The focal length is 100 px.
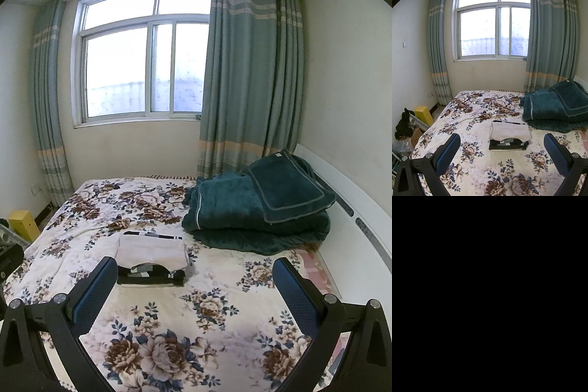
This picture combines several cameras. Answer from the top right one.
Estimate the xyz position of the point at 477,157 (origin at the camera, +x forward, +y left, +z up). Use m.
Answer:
(0.577, 0.090, -0.384)

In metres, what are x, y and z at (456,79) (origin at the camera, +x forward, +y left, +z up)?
(1.673, 0.584, 0.315)

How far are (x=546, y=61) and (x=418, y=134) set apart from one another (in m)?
2.02

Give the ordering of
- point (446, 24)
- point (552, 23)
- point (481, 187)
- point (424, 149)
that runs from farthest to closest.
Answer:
point (446, 24) → point (552, 23) → point (424, 149) → point (481, 187)

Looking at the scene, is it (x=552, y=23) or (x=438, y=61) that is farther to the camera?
(x=438, y=61)

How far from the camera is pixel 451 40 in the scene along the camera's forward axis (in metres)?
1.35

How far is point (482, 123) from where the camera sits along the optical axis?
0.86 m

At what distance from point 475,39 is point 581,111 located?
1.69 metres

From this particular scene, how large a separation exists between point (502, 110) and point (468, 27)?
1.44m

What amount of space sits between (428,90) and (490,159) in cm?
164.1

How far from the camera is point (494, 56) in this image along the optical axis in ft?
4.85

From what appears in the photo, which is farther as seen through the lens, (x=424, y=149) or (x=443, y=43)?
(x=443, y=43)

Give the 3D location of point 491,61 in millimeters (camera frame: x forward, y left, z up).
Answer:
(1406, -20, 526)

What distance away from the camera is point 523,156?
55.9cm

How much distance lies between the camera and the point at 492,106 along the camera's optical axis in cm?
108.6

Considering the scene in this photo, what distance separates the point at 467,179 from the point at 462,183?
1.71 inches

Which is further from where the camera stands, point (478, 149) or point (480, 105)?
point (480, 105)

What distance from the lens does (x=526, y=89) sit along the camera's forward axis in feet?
4.58

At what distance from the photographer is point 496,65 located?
1.42 m

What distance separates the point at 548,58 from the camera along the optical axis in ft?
3.68

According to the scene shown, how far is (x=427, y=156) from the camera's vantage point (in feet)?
0.24

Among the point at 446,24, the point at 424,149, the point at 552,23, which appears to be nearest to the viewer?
the point at 424,149

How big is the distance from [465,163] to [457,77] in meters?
1.41
